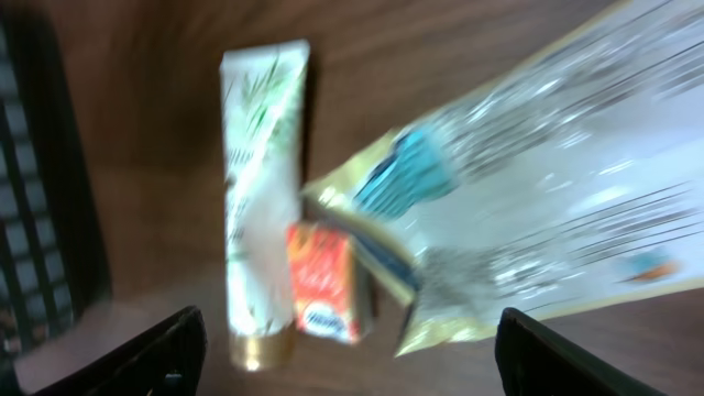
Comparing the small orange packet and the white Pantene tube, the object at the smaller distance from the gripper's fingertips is the small orange packet.
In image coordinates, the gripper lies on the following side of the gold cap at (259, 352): right.
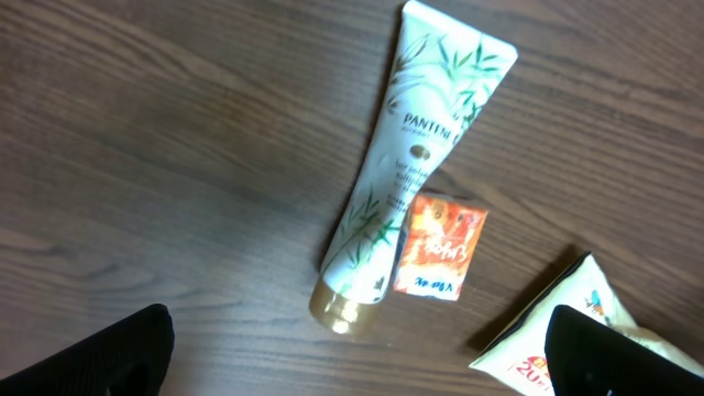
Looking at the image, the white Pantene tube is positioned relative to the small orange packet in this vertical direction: up.
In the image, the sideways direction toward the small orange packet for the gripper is right.
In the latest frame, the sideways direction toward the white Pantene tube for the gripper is right.
